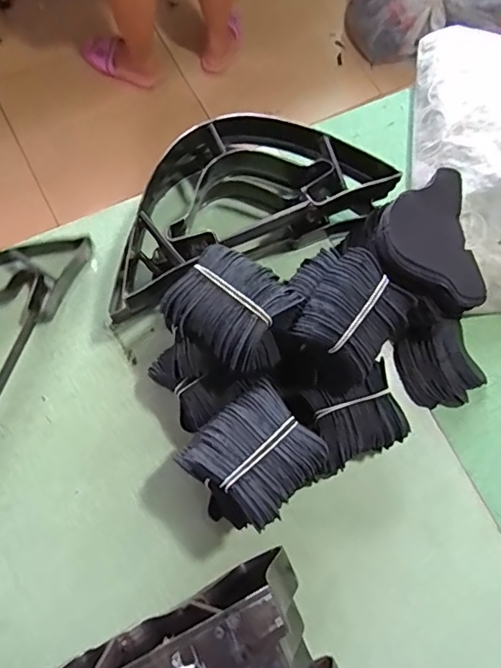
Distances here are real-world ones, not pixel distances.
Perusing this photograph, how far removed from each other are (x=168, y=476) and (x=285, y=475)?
150mm

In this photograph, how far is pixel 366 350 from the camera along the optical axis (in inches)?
16.22

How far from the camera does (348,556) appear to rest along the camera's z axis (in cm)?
47.7

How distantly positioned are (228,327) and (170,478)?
170 millimetres

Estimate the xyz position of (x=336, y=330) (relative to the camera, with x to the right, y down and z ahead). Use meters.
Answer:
(0.067, -0.002, 0.403)

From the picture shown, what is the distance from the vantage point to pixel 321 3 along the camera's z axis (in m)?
1.57

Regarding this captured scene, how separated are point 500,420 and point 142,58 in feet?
4.31

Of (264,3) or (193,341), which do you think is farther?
(264,3)

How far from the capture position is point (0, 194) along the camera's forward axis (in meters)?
1.48

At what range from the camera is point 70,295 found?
20.54 inches

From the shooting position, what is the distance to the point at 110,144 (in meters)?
1.47

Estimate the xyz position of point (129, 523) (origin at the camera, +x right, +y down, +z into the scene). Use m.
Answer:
(-0.109, 0.172, 0.471)

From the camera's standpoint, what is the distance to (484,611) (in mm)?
466

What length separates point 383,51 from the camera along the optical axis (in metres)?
1.47

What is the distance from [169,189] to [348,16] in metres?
1.32

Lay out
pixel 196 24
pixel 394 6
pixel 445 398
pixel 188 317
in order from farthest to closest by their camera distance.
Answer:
pixel 196 24, pixel 394 6, pixel 445 398, pixel 188 317

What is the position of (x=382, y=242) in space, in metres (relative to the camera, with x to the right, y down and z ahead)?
(0.119, -0.082, 0.468)

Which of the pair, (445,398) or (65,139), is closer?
(445,398)

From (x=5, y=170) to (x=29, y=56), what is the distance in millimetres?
321

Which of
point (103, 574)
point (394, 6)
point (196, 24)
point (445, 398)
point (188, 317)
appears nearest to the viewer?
point (188, 317)

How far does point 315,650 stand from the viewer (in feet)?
1.48

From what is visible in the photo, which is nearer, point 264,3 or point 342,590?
point 342,590

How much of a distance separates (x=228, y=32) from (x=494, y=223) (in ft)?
3.66
